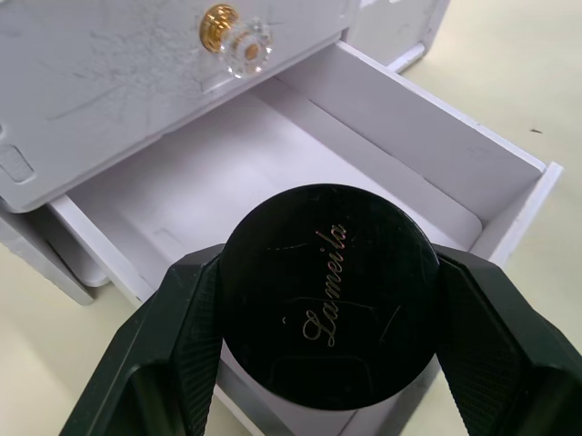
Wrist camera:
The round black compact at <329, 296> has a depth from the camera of 7.4 centimetres.
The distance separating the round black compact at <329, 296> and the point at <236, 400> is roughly 4.1 centimetres.
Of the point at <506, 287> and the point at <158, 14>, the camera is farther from the point at <158, 14>.
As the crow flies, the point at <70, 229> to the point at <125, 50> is 5.5 centimetres.
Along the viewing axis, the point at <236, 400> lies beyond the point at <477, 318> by 2.8 centimetres.
